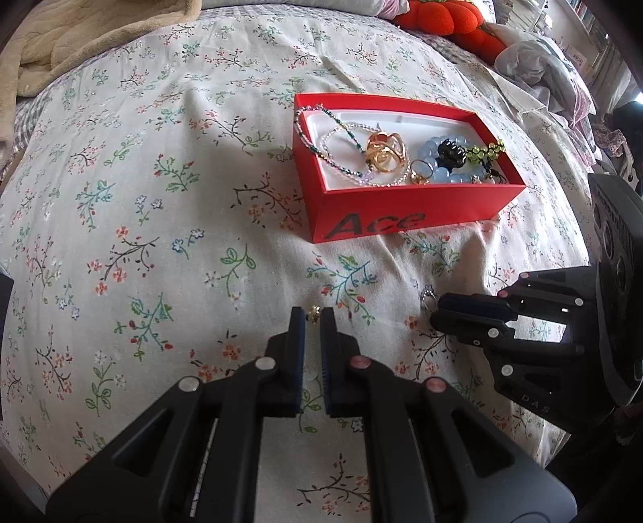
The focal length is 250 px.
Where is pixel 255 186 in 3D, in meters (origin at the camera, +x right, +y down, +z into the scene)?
(-0.039, -0.047, 0.169)

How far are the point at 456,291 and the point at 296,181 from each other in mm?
146

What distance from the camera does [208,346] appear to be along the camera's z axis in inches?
4.94

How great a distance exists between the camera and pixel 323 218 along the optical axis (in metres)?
0.136

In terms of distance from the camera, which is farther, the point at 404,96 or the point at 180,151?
the point at 404,96

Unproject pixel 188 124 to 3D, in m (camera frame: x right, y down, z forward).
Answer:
(-0.114, -0.120, 0.187)

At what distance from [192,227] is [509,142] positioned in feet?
1.494

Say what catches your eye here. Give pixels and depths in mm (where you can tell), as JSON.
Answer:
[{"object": "orange plush", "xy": [446, 20]}, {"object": "blue bead bracelet", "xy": [442, 169]}, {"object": "beige blanket", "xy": [80, 36]}, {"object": "small silver beaded ring", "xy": [426, 297]}, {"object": "gold hair clip", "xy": [383, 155], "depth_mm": 153}]

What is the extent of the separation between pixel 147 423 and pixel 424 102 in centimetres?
25.3

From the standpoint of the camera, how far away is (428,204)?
14.1 centimetres

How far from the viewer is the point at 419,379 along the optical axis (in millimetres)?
130

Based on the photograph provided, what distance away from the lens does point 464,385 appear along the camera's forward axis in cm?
12.8

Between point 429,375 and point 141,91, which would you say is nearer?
point 429,375

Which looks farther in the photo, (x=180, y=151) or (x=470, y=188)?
(x=180, y=151)

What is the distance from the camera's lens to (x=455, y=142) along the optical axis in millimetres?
167

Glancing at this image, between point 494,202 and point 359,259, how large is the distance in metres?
0.124

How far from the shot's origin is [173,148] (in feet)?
0.575

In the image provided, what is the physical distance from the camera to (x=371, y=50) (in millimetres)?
309
